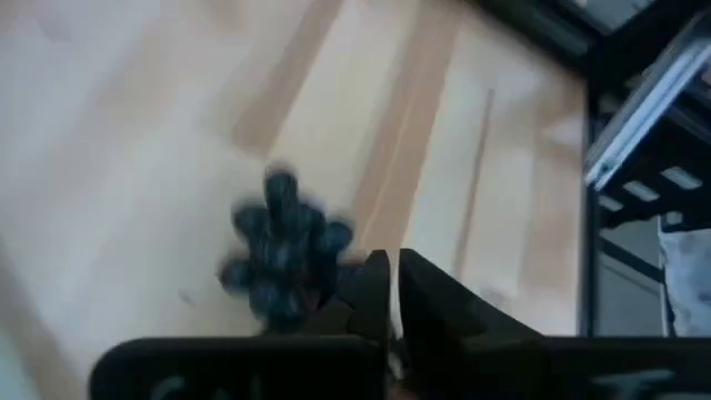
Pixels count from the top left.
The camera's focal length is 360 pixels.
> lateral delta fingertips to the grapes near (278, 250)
Measured left/right from the fingertips, the grapes near (278, 250) sits 4 cm left.
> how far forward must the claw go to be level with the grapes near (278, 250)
In the pointing direction, the distance still to close between the jaws and the grapes near (278, 250) is 3 cm.
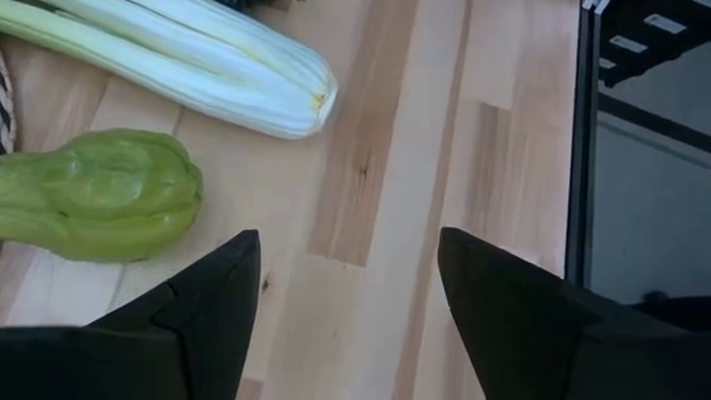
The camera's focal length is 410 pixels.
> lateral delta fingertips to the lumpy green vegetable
Measured left/right from the fingertips, the lumpy green vegetable sits 11 cm left.
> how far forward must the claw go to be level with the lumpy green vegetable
In the pointing direction, the distance still to close between the jaws and the lumpy green vegetable is 6 cm.
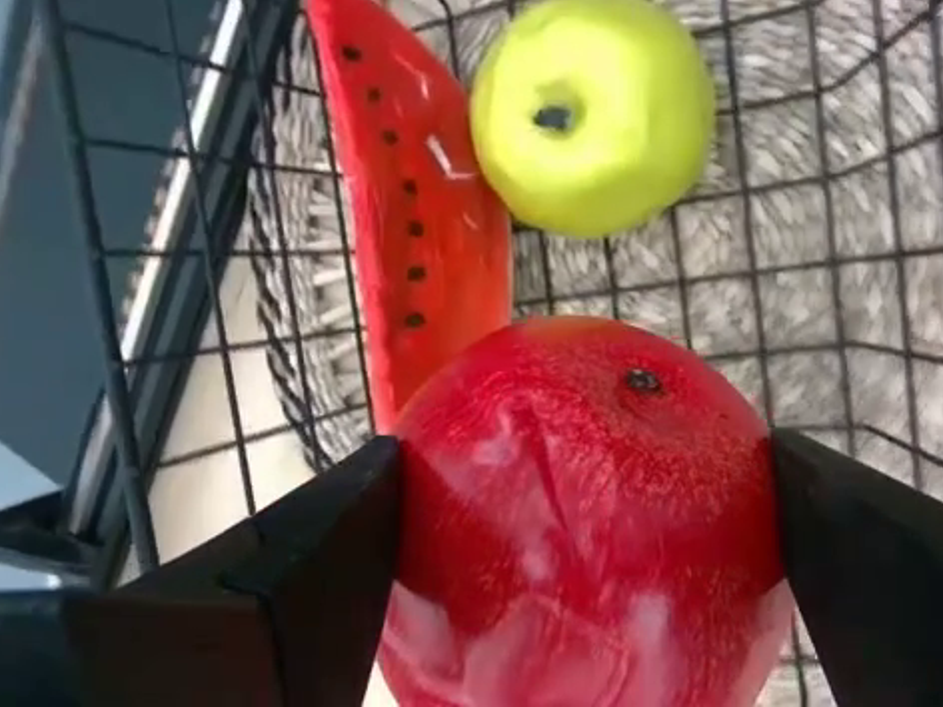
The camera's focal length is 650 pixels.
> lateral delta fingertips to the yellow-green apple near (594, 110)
Measured left/right from the fingertips, the yellow-green apple near (594, 110) sits 1 cm right.
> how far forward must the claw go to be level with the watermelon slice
In the pointing direction, the distance still to close between the jaws and the watermelon slice is 11 cm.
